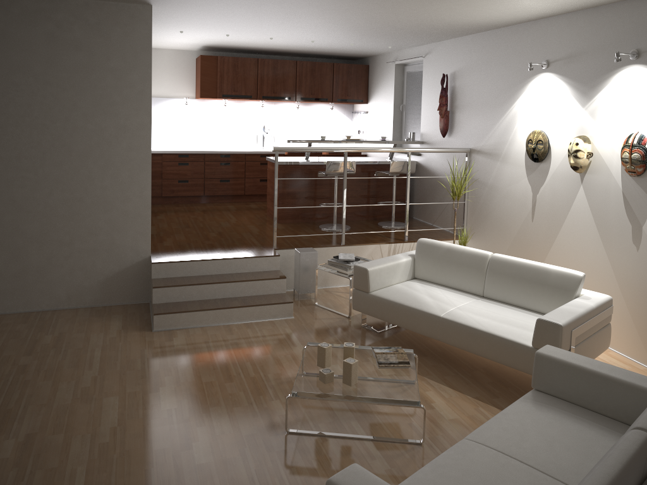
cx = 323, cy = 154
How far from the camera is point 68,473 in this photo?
9.11 feet

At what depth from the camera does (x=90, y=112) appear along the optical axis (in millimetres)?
5001

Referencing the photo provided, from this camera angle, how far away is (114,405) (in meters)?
3.44

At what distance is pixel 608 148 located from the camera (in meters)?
4.51

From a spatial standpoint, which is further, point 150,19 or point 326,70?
point 326,70

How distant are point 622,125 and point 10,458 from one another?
4642 mm

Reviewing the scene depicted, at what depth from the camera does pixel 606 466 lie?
5.78 feet

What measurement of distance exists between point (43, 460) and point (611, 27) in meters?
4.89

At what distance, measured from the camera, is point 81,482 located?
2718 millimetres

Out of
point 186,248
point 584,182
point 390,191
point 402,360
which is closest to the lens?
point 402,360

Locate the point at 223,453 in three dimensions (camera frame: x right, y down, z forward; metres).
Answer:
(-0.54, 1.61, 2.98)

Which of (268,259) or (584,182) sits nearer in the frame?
(584,182)

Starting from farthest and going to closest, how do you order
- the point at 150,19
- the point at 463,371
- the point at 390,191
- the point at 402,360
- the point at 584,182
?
1. the point at 390,191
2. the point at 150,19
3. the point at 584,182
4. the point at 463,371
5. the point at 402,360

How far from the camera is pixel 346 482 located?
1.89m

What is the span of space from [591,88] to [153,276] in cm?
418

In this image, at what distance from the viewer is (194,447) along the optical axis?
3025 mm

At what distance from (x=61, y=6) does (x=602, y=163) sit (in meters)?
4.82

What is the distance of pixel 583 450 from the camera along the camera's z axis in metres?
2.41

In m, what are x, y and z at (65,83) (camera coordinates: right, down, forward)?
(-2.29, -0.63, 4.92)

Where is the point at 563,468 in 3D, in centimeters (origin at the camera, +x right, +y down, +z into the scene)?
(99, 130, 229)

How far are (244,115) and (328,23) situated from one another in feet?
11.9

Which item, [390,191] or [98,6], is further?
[390,191]

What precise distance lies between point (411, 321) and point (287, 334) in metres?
1.06
